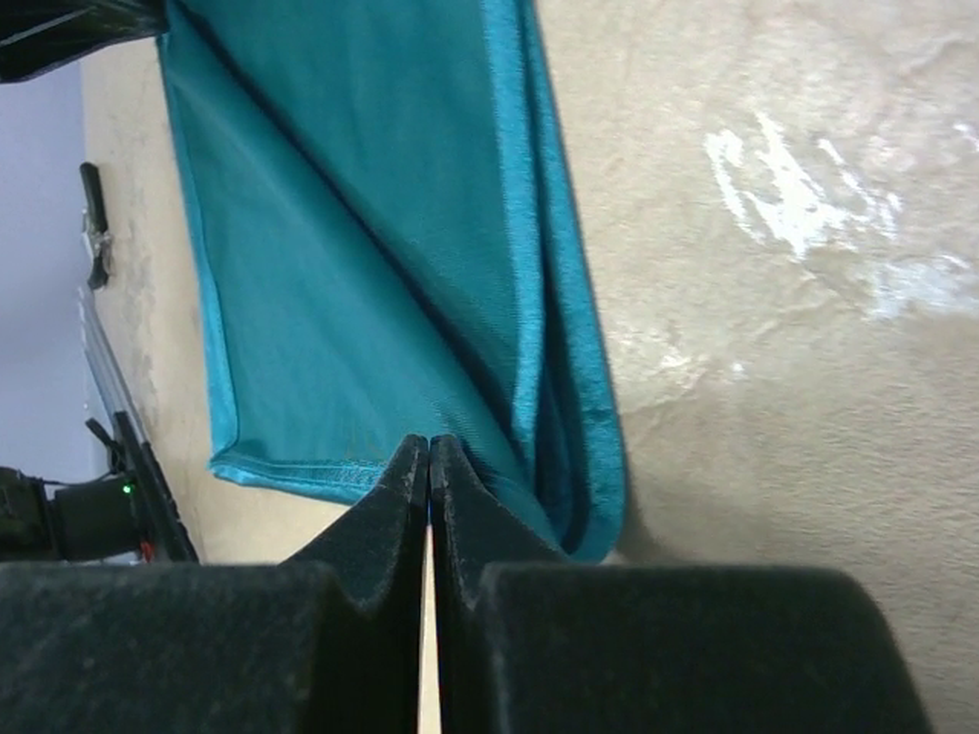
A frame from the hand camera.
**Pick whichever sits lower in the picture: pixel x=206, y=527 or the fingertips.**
pixel x=206, y=527

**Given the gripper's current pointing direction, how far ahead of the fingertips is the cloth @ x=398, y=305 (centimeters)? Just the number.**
4.8

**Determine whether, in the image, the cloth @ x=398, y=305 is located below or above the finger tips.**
above

